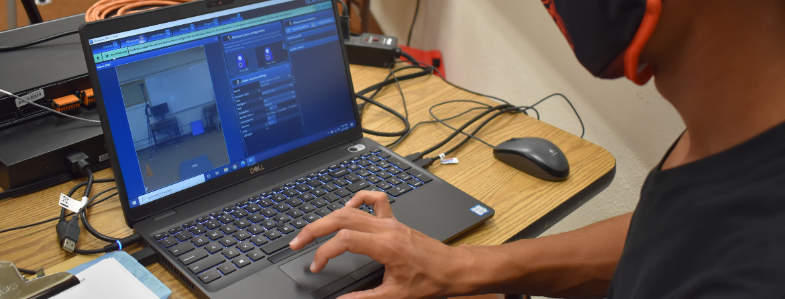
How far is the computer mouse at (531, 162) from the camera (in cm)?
89.5
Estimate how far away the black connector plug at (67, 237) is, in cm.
69.9
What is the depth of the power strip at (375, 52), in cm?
129.5
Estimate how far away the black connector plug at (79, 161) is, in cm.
82.5
